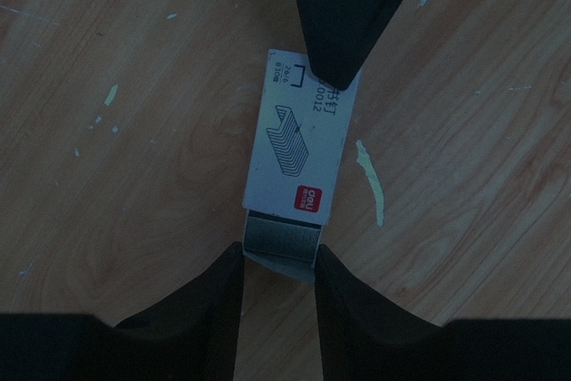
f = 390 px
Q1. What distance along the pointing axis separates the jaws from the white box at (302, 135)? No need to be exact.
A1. 2 centimetres along the approach axis.

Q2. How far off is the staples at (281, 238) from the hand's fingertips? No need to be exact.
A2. Something like 1 centimetre.

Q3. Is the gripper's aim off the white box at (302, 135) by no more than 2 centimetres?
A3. no

